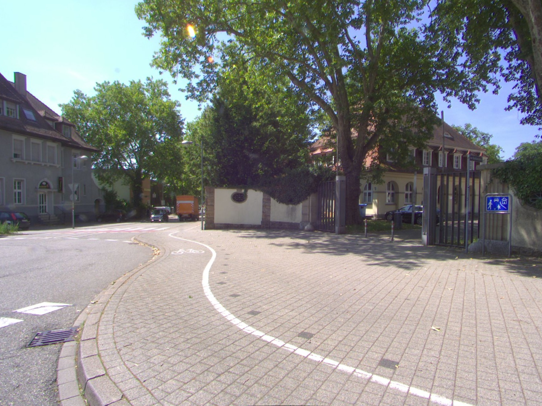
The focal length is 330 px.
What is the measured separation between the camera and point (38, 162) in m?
32.8

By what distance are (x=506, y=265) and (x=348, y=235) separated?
898 centimetres

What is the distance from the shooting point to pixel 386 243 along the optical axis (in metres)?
13.9

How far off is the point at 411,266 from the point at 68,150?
41.1 metres

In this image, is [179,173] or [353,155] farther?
[179,173]

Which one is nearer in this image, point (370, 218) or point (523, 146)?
point (370, 218)

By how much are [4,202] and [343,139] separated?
29382 mm

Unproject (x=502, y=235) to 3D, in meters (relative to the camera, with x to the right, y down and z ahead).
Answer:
(7.52, 1.03, 10.48)

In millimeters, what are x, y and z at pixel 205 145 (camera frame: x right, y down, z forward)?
(-4912, -4176, 25453)

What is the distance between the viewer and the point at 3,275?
24.3 ft

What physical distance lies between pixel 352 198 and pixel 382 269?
13.7 meters

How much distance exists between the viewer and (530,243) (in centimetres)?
974

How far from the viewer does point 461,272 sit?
292 inches

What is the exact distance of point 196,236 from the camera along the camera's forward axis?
16.8 meters

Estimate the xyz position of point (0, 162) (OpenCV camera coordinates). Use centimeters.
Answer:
(-2303, -334, 2937)

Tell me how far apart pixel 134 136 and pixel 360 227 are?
3303cm

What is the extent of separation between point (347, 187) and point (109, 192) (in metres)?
35.4

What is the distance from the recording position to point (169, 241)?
14.6 m

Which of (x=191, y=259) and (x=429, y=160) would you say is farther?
(x=429, y=160)

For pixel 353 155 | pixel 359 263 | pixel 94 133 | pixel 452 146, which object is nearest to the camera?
pixel 359 263

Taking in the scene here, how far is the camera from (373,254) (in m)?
10.7

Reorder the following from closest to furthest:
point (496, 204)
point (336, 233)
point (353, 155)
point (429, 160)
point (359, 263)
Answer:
point (359, 263) → point (496, 204) → point (336, 233) → point (353, 155) → point (429, 160)

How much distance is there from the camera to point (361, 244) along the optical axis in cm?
1345
